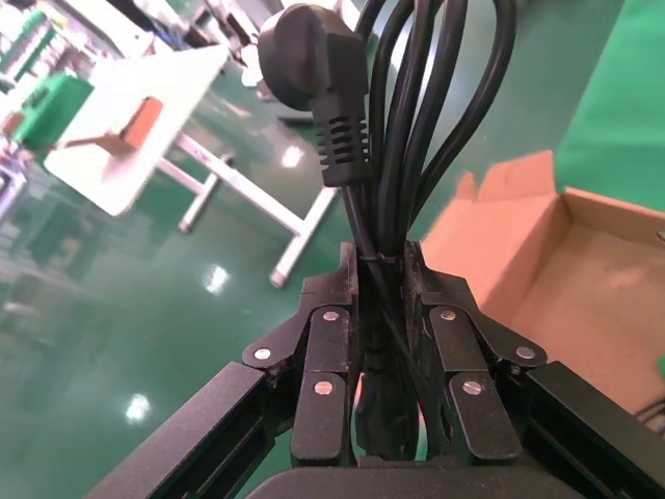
What's the distance between point (2, 106) and point (505, 240)?
[1] 4.39 m [2] 2.72 m [3] 1.69 m [4] 1.04 m
-> [1] 4.39 m
Give me the depth of point (197, 290).
[1] 0.91 m [2] 4.33 m [3] 9.48 m [4] 1.98 m
-> [4] 1.98 m
Quick one: depth of point (140, 397)?
[1] 1.86 m [2] 1.29 m
-> [1] 1.86 m
Please determine whether point (82, 287) is closer to the camera than point (505, 240).
[1] Yes [2] No
-> [2] No
Checking: how far is point (328, 85) from my camera right now?
[1] 0.13 m [2] 0.08 m [3] 0.23 m
-> [1] 0.13 m
Report the point-to-point distance between point (197, 290) and point (328, 85).
[1] 3.64 m [2] 1.04 m [3] 1.95 m [4] 0.56 m
-> [3] 1.95 m
ok so point (2, 106) and point (136, 232), which one is further away from the camera in this shot
[1] point (2, 106) [2] point (136, 232)
-> [1] point (2, 106)
What distance separates point (140, 397) from point (82, 287)?
[1] 1.06 m [2] 2.29 m [3] 0.23 m [4] 0.49 m
-> [1] 1.06 m
